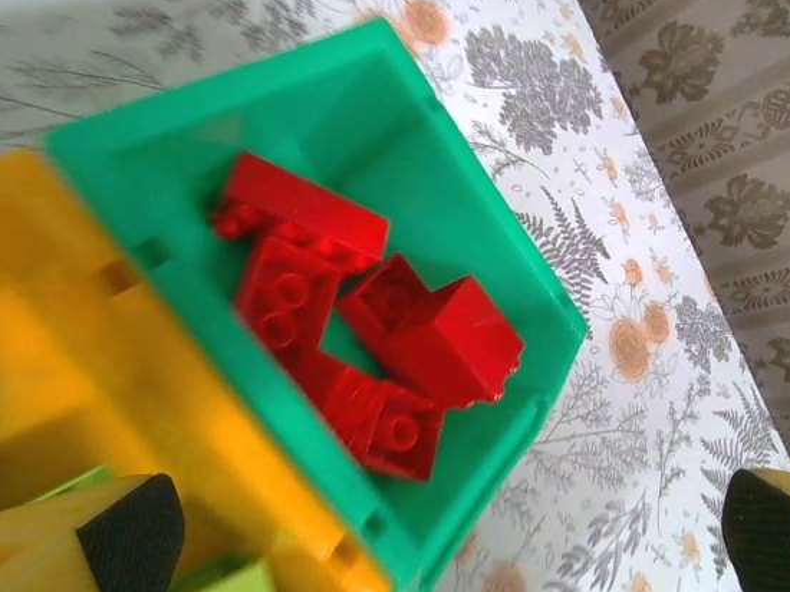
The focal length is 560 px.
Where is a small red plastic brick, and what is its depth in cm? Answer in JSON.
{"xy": [265, 196], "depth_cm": 20.1}
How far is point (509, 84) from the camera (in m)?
0.358
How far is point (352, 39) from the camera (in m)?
0.185
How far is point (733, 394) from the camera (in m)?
0.431
